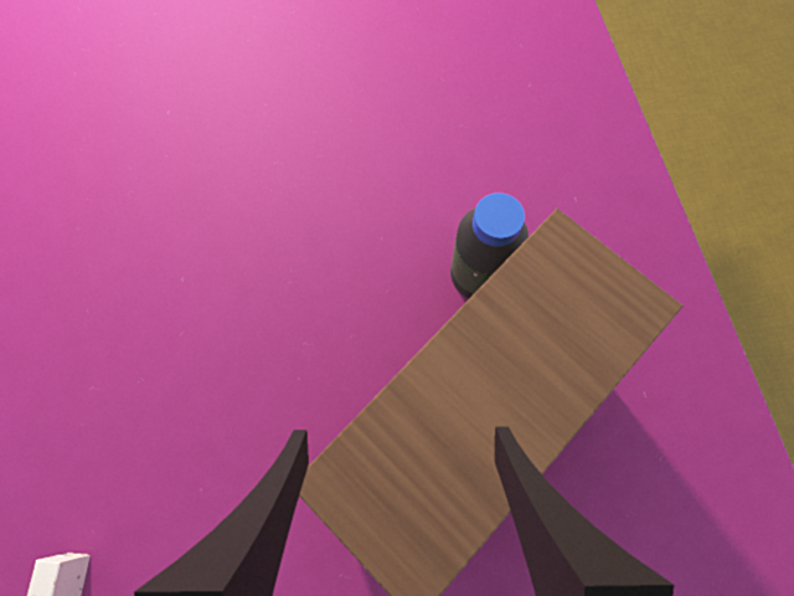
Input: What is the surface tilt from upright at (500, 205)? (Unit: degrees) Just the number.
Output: 90
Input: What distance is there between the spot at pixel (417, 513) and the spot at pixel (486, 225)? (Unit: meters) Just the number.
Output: 0.170
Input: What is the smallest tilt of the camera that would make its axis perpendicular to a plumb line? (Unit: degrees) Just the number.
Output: 72
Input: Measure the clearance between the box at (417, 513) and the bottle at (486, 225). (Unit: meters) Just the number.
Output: 0.005
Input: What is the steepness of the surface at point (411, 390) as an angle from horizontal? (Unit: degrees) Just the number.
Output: 0
